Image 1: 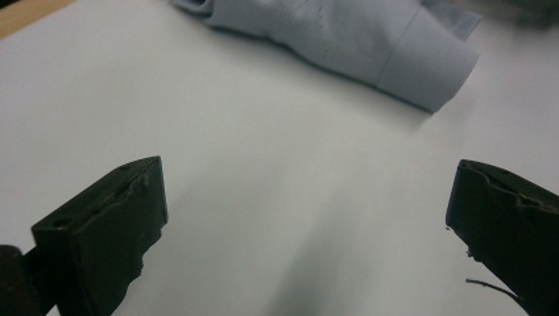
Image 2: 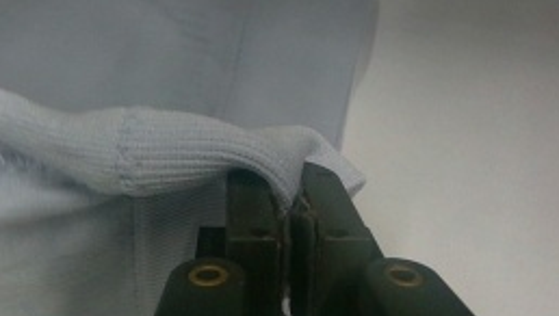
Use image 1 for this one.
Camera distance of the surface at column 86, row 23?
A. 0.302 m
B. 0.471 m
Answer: A
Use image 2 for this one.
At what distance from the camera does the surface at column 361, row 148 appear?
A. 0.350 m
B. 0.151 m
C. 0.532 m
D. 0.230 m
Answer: D
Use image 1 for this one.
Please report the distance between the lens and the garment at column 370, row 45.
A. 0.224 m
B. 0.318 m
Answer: A
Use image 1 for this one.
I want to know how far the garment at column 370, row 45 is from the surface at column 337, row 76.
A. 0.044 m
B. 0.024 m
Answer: A
